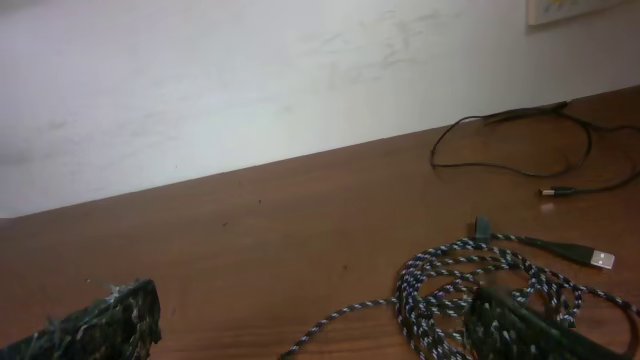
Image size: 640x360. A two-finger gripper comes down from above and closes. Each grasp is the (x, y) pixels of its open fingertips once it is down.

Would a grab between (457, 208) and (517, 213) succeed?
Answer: No

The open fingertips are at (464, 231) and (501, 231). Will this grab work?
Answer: Yes

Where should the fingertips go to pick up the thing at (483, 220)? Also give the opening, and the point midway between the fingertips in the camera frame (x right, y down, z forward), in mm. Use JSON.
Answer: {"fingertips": [[465, 230], [501, 233]], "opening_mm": 35, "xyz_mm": [175, 56, 341]}

